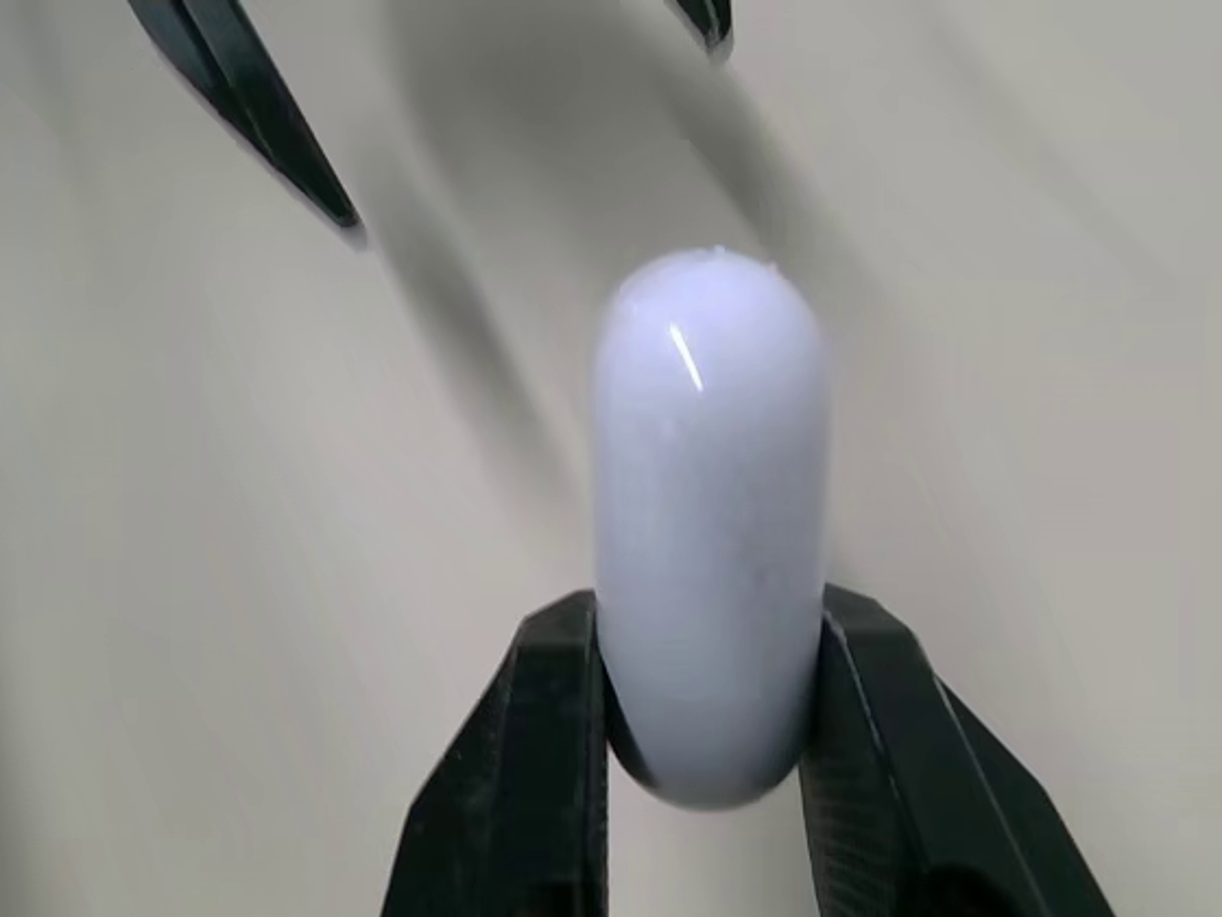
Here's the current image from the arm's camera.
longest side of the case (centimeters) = 4.9
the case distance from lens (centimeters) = 6.9
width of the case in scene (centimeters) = 2.0
